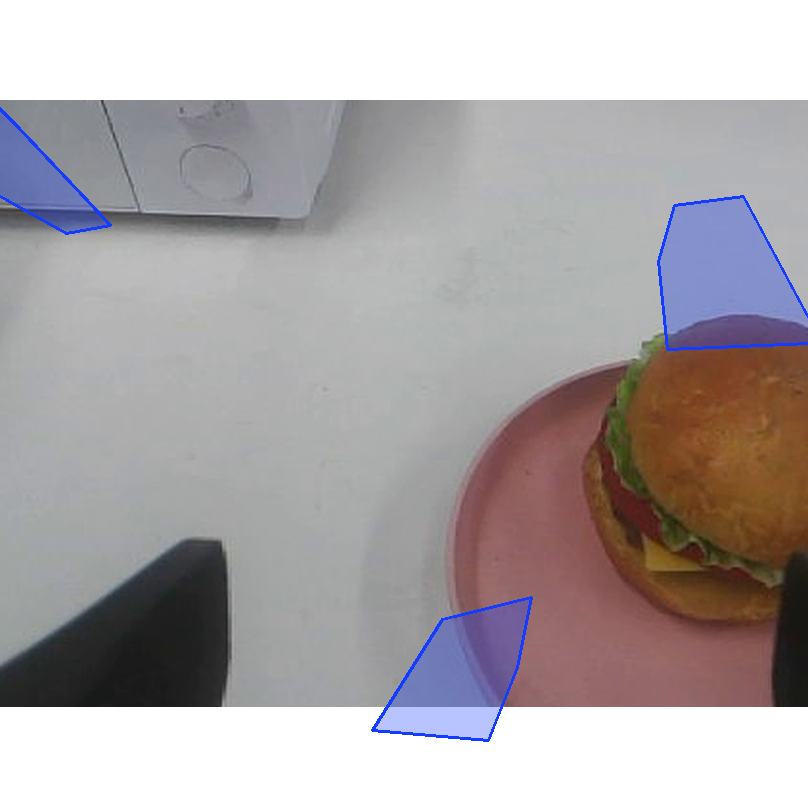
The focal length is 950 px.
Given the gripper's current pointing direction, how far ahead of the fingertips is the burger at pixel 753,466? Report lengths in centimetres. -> 17.7 centimetres.
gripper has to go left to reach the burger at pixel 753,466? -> No.
